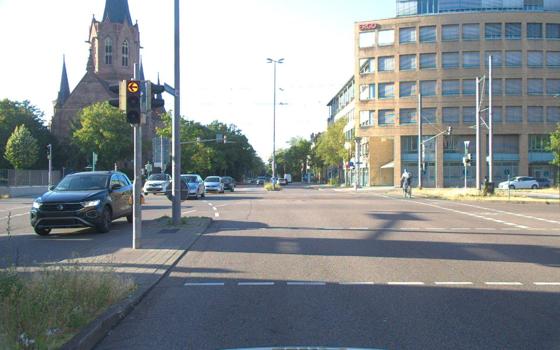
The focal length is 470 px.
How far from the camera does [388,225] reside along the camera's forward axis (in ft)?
44.3

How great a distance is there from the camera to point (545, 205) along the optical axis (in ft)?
68.9

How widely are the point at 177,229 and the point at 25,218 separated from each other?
8000mm

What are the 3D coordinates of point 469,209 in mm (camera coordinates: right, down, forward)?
(7367, 1407, 18731)

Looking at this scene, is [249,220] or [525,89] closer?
[249,220]

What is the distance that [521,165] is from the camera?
62.4 metres

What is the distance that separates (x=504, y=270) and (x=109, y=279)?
5.83 m

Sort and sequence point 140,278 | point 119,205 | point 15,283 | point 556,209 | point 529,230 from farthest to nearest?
point 556,209, point 119,205, point 529,230, point 140,278, point 15,283

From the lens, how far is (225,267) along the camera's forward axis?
767cm

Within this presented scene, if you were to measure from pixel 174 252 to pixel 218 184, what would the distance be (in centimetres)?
3202

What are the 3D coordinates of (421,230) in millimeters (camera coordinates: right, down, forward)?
(3563, 1446, 12246)

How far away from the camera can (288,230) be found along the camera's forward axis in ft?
39.7

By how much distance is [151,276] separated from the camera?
678 centimetres

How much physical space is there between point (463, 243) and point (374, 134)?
56491 mm

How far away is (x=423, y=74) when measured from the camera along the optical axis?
6363 centimetres

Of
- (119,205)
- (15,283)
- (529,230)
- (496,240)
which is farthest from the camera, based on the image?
(119,205)

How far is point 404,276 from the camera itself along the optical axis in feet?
22.6

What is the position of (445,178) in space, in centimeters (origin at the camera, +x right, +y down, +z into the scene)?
(2185, 80, 6378)

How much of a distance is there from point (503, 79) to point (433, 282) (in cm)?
6324

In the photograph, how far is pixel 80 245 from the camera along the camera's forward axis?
10.1m

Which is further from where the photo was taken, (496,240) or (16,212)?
(16,212)

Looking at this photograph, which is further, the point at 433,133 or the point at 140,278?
the point at 433,133

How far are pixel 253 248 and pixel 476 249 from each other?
4484 mm
